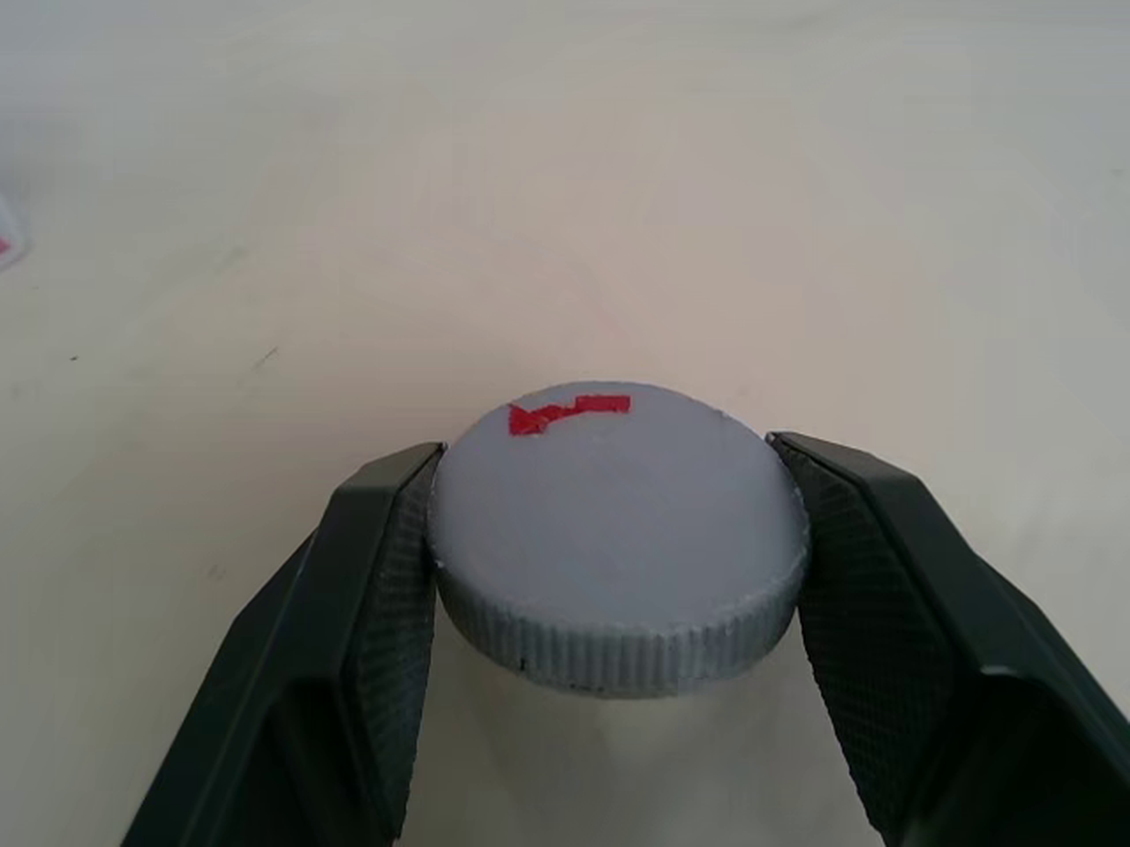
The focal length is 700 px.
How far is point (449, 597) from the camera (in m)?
0.08
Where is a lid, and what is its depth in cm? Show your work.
Location: (620, 528)
Opposite edges: (429, 539), (809, 539)
Apparent size = 809 - 429 = 380 px
True size ≈ 4.4 cm
Distance = focal length × true size / apparent size = 700 × 4.4 / 380 = 8.1 cm
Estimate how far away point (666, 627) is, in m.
0.07
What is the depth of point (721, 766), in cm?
8.2
